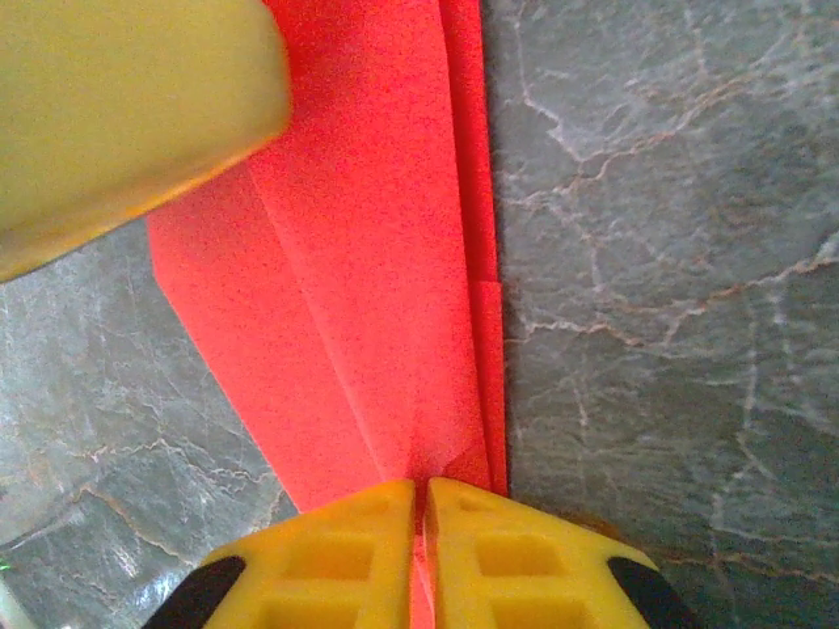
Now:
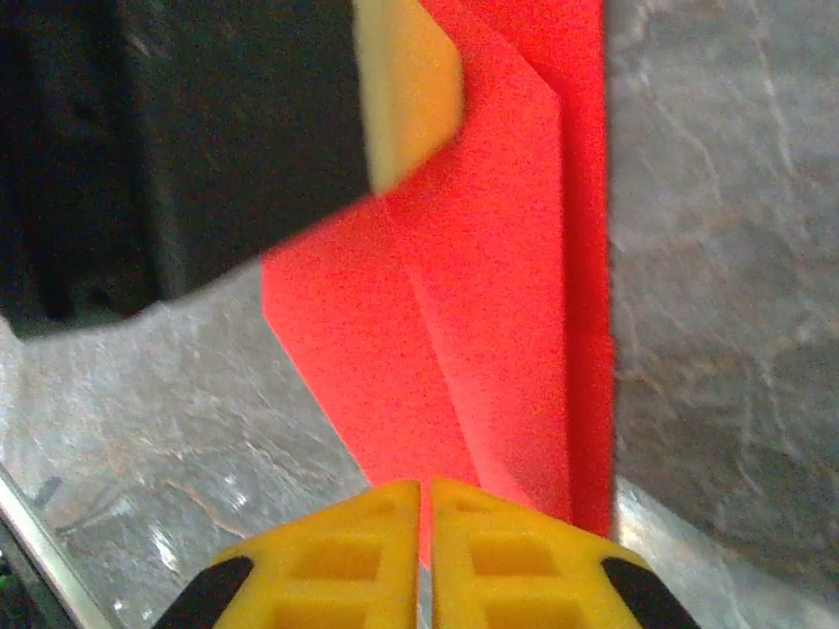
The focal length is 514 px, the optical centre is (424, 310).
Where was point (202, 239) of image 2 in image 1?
moved
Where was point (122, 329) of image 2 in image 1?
[28, 317]
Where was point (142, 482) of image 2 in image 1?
[61, 491]
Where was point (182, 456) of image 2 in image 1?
[98, 458]
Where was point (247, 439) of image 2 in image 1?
[160, 435]
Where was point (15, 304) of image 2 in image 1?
moved
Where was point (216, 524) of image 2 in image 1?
[137, 536]
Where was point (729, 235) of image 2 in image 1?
[718, 119]
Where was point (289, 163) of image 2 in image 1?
moved
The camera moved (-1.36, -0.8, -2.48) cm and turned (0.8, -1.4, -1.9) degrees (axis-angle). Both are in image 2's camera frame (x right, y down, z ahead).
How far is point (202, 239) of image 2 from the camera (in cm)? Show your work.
Match in image 1: it moved, so can't triangulate
Depth by eye ~ 7.0 cm
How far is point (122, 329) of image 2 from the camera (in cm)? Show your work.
Match in image 1: (28, 317)
Lens distortion: small
With the camera's turn undone = (28, 317) rotated by (-0.8, 1.4, 1.9) degrees = (47, 311)
Parallax in x = 47 - 122 = -75 px
Pixels from centre = 47 - 424 = -377 px
Depth = (focal length * move right - pixels from centre * move ahead) / parallax = (514 * (-1.36) - (-377) * (-2.48)) / (-75) = (-699.04 - 934.96) / (-75) = -1634 / (-75) = 21.8 cm
